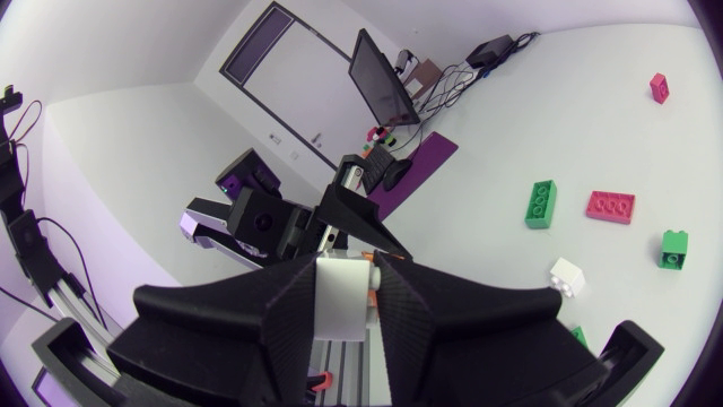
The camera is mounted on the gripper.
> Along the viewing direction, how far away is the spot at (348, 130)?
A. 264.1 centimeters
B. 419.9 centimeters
A
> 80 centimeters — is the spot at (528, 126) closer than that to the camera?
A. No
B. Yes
B
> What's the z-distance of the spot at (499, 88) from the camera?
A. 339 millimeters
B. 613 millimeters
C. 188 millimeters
B
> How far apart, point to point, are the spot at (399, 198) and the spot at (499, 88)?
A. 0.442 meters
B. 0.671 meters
A
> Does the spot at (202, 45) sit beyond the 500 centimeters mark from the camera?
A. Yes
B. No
B
